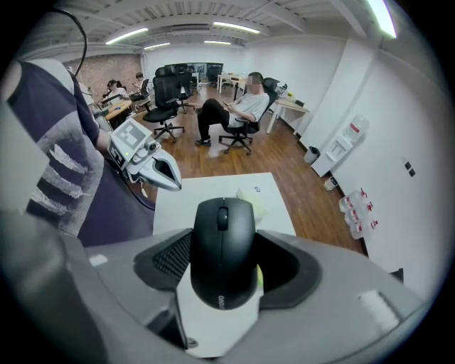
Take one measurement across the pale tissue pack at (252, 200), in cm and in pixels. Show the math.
Physical size ≈ 13.4 cm
Endpoints: (244, 189), (264, 216)
Apparent size = √((264 - 244)² + (216 - 189)²) = 34 px
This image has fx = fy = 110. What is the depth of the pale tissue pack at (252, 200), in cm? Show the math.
Depth = focal length × physical size / apparent size = 110 × 13.4 / 34 = 43.4 cm
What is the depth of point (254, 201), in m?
0.407
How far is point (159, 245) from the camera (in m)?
0.064
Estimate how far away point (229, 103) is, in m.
1.438
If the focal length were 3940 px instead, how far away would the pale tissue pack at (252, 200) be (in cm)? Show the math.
Depth = focal length × physical size / apparent size = 3940 × 13.4 / 34 = 1552.8 cm
